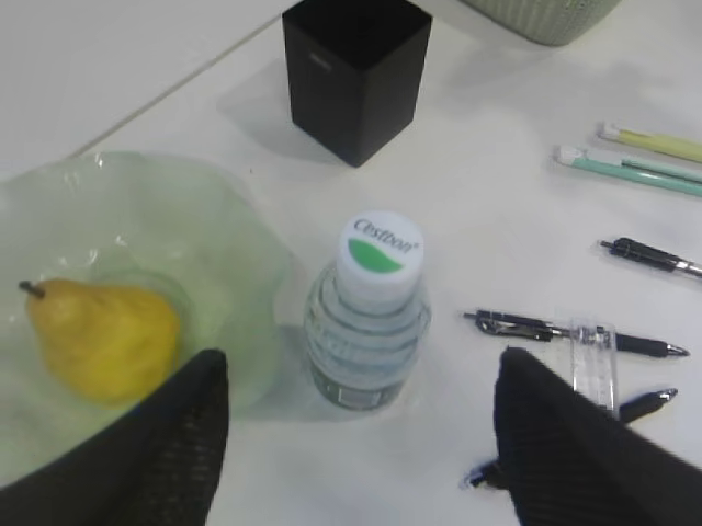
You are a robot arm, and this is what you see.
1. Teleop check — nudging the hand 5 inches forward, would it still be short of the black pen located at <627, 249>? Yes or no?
yes
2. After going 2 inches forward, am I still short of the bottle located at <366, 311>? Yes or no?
yes
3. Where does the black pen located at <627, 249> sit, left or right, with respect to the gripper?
right
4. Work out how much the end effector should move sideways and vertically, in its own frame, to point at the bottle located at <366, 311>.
0.1 inches right and 1.1 inches down
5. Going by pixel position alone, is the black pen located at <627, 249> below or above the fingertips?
above
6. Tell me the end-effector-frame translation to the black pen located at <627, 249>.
7.5 inches right, 2.7 inches down and 10.2 inches forward
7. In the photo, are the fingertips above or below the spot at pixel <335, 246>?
below
